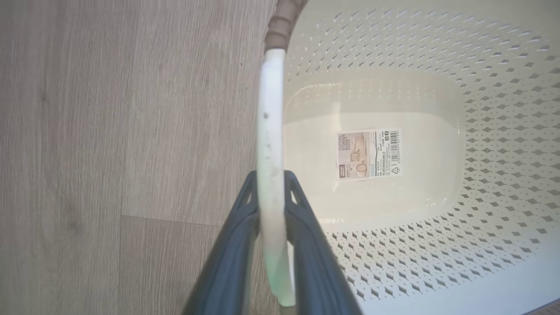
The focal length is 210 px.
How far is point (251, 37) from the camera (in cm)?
26.7
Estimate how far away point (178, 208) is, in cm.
27.4
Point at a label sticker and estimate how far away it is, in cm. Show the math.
Position in the image: (368, 150)
Endpoints: (336, 156), (400, 152)
Span in pixels = √((400 - 336)² + (156 - 152)²) = 64 px
Real span ≈ 8.5 cm
Depth = focal length × real span / span in pixels = 210 × 8.5 / 64 = 27.9 cm
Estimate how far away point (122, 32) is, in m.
0.26
